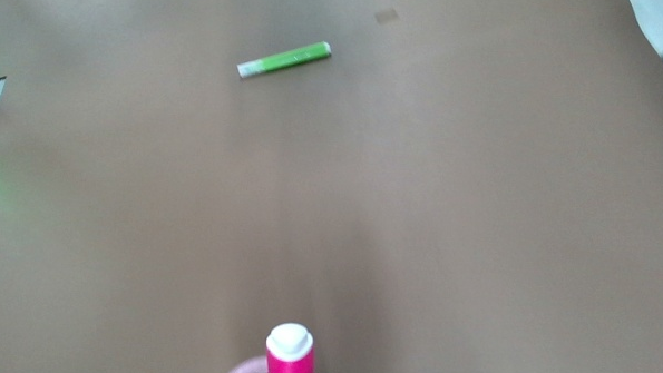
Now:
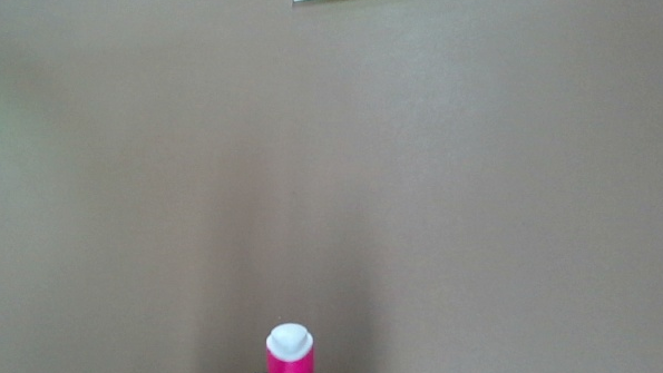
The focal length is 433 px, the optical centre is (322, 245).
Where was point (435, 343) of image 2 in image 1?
[359, 309]
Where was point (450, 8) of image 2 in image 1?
[357, 69]
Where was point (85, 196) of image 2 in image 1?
[97, 240]
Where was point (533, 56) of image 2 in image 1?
[417, 98]
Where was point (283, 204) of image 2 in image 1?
[245, 226]
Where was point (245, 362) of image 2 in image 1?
[226, 341]
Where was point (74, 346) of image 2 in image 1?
[100, 349]
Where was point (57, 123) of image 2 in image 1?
[70, 188]
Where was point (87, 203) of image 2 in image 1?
[99, 245]
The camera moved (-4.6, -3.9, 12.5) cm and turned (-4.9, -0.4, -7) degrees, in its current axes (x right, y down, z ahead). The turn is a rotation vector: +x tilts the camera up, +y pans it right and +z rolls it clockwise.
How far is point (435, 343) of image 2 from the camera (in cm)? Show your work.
Same point in image 1: (359, 309)
Lens distortion: small
Corrected for the turn = (359, 309) rotated by (4.9, 0.4, 7) degrees = (356, 276)
Disparity in x = 356 - 435 = -79 px
Pixels from centre = 356 - 322 = 34 px
Depth = (focal length × move right - pixels from centre × move ahead) / disparity = (433 × (-4.6) - 34 × 12.5) / (-79) = (-1991.8 - 425) / (-79) = -2416.8 / (-79) = 30.6 cm
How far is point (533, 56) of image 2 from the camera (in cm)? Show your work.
Same point in image 1: (417, 98)
Lens distortion: small
Corrected for the turn = (417, 98) rotated by (4.9, 0.4, 7) degrees = (443, 69)
Disparity in x = 443 - 533 = -90 px
Pixels from centre = 443 - 322 = 121 px
Depth = (focal length × move right - pixels from centre × move ahead) / disparity = (433 × (-4.6) - 121 × 12.5) / (-90) = (-1991.8 - 1512.5) / (-90) = -3504.3 / (-90) = 38.9 cm
